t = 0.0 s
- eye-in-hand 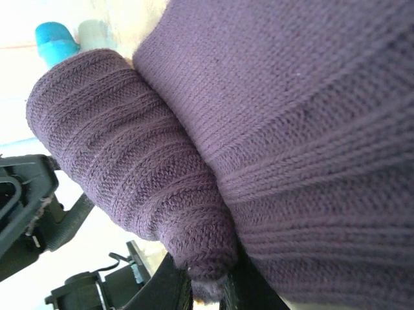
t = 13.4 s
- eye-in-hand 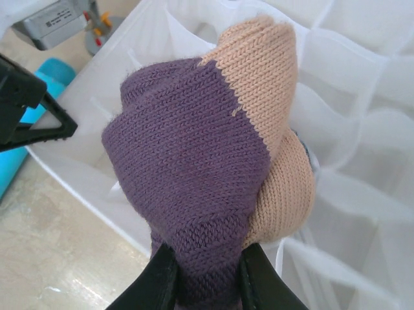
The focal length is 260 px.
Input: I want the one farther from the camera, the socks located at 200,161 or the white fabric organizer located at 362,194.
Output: The more distant is the white fabric organizer.
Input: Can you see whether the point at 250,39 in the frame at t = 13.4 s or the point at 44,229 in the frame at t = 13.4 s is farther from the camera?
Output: I think the point at 44,229 in the frame at t = 13.4 s.
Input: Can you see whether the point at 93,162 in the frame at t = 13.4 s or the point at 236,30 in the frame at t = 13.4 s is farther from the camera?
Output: The point at 93,162 in the frame at t = 13.4 s.
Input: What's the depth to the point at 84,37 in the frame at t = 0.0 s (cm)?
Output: Roughly 26.8 cm.
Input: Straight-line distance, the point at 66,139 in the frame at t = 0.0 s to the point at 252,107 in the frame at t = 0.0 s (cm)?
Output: Somewhere around 6.4 cm.
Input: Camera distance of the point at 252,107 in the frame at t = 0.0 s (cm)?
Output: The depth is 6.7 cm.
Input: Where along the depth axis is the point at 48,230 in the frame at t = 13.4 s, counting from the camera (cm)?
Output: The depth is 31.8 cm.
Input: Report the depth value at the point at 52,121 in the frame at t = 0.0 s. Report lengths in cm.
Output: Somewhere near 8.7 cm.
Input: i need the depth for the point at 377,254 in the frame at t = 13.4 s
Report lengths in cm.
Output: Roughly 26.8 cm from the viewpoint.
